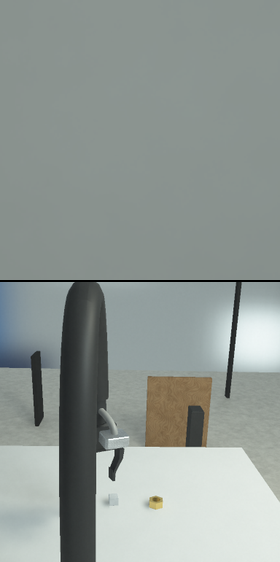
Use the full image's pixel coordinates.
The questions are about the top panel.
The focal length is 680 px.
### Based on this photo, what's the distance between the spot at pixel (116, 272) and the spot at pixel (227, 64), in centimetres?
7.3 cm

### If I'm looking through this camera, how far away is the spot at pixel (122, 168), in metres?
0.211 m

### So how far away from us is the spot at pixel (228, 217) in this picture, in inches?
8.2 in

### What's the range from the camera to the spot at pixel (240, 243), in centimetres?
20.9 cm

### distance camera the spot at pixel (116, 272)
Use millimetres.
216 mm

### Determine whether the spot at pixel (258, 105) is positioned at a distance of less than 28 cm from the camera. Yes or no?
yes

